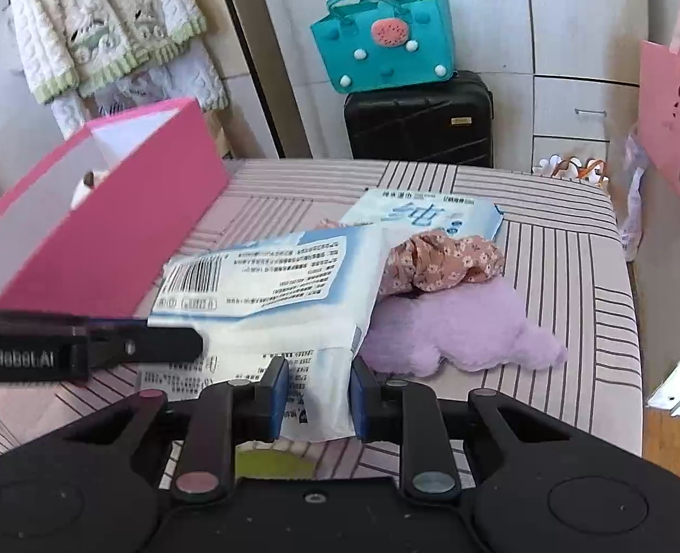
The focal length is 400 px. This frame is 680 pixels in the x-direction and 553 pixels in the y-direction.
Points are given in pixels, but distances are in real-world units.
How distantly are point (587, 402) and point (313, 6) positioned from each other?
109.0cm

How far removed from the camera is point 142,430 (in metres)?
0.07

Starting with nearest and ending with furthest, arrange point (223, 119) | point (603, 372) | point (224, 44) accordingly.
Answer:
point (603, 372)
point (224, 44)
point (223, 119)

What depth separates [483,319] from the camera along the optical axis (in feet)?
0.69

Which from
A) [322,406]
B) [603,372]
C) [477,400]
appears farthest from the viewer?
[603,372]

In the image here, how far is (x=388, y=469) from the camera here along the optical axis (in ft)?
0.65

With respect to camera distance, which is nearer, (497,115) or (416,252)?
(416,252)

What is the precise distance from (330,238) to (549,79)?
3.448 ft

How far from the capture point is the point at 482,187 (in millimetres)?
351

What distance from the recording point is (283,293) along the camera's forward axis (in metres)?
0.16

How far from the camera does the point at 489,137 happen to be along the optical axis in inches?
33.89

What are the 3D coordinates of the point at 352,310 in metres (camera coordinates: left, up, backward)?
(-0.005, -0.012, -0.144)

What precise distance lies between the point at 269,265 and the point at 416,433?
0.378 feet

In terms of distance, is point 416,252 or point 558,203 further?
point 558,203

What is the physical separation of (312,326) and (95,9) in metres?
1.13

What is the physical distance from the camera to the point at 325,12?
0.91m

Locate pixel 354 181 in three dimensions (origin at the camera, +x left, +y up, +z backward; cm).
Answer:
(-1.5, 9.4, -39.3)

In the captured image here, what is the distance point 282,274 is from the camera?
0.17 meters

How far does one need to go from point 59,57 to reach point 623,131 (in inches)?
60.73

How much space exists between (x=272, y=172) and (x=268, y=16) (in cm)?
84.9

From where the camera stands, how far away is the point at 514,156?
1.09 metres

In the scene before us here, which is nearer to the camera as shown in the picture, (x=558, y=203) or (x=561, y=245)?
(x=561, y=245)

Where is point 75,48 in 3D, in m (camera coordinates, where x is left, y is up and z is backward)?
(0.679, 0.603, -0.749)
